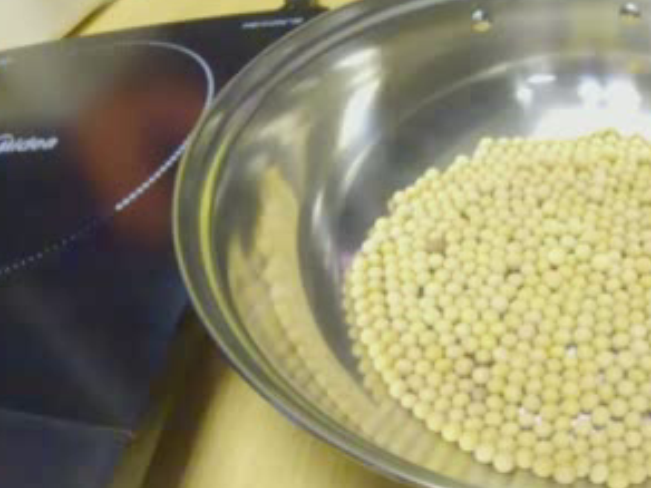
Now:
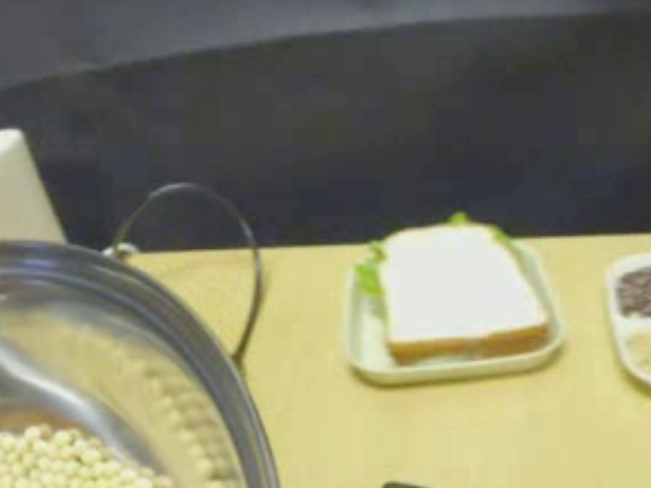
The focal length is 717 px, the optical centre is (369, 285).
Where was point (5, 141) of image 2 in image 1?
out of view
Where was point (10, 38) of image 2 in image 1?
out of view
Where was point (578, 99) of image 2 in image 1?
out of view
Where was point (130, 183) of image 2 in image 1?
out of view
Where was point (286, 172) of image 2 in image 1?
out of view
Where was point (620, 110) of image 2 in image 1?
out of view
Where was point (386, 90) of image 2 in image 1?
out of view
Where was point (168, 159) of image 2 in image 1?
out of view
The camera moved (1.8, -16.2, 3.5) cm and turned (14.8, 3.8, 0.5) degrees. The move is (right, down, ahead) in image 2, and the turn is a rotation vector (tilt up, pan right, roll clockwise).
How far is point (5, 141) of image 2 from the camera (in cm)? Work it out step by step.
Same point in image 1: out of view, so can't triangulate
Depth by eye ≈ 56.1 cm
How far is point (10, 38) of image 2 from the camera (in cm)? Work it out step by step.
Same point in image 1: out of view, so can't triangulate
Depth by eye ≈ 65.4 cm
